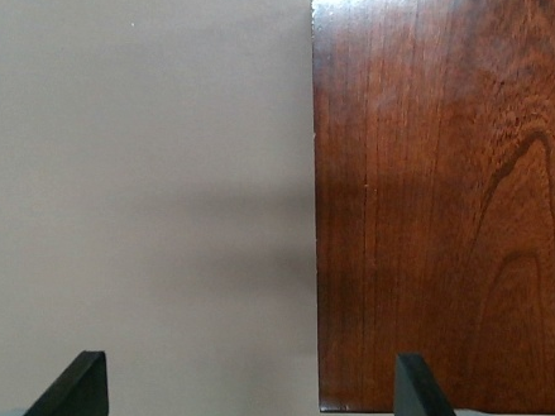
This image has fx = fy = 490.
**Which is nearer in depth, point (x=36, y=154) or point (x=379, y=116)?**
point (x=379, y=116)

**Let me know the depth of point (x=524, y=194).**
~351 mm

**Determine the distance from point (x=235, y=293) to point (x=36, y=154).**
~295 mm

